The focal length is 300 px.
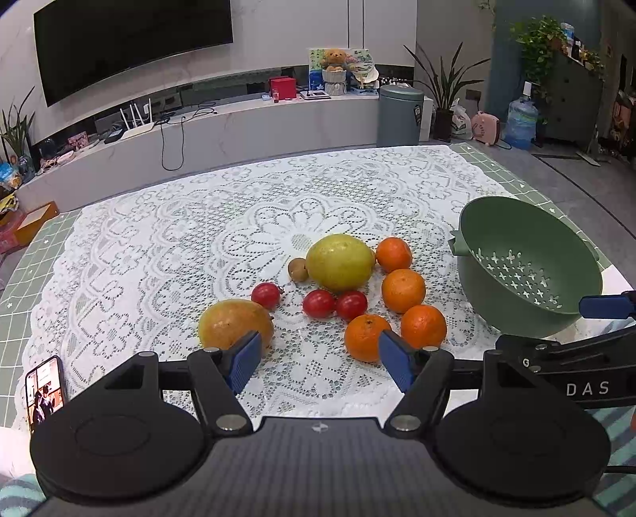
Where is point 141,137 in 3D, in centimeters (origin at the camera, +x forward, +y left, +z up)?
(127.6, 95.4, 68.3)

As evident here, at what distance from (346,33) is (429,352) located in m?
1.97

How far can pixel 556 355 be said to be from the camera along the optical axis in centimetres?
10.4

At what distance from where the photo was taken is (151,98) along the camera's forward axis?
1341 millimetres

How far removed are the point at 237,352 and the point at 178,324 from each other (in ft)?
0.75

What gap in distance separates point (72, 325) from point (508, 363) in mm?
448

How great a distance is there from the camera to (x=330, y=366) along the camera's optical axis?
265mm

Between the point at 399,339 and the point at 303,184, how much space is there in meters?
0.43

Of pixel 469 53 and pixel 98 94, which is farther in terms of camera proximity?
pixel 469 53

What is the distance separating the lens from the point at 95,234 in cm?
43.7

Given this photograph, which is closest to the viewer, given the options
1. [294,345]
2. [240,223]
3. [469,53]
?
[294,345]

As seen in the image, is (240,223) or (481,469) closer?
(481,469)

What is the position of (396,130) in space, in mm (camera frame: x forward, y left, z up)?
(1469, -426, 739)

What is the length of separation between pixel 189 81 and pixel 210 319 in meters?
1.72

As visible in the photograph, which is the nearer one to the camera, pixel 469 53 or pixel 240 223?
pixel 240 223

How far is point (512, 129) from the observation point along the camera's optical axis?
184.2 centimetres

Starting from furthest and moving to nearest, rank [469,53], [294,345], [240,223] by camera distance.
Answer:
[469,53], [240,223], [294,345]

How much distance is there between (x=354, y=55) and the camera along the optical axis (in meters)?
1.49

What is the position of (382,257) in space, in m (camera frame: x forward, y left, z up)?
(0.331, -0.071, 0.009)

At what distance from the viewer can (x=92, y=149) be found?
125.3cm

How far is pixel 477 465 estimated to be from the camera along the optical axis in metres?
0.04

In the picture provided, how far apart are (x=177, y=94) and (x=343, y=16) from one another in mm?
1111

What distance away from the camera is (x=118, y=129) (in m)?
1.35
